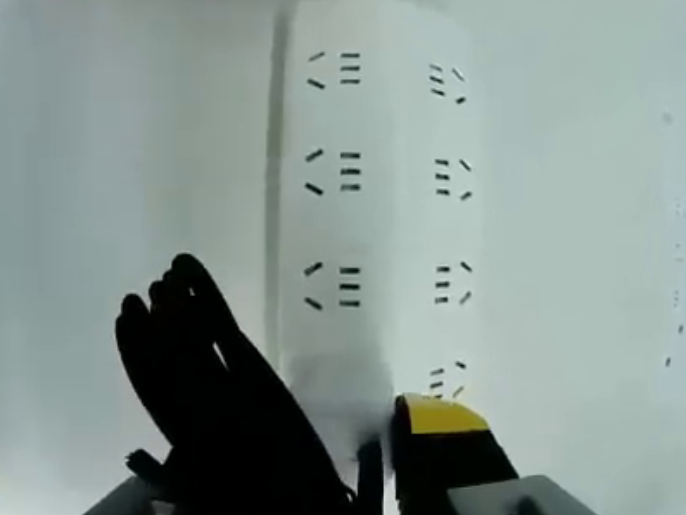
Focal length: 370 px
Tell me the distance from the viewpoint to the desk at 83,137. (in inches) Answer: Looks like 5.6 inches.
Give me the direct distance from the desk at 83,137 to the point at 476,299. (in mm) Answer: It's about 209 millimeters.
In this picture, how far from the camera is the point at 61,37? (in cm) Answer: Close to 13.3 centimeters.
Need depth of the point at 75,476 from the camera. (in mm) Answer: Estimated at 148 millimeters.
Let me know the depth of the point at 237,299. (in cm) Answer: Depth: 16.2 centimeters.
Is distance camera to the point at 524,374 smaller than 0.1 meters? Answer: nope
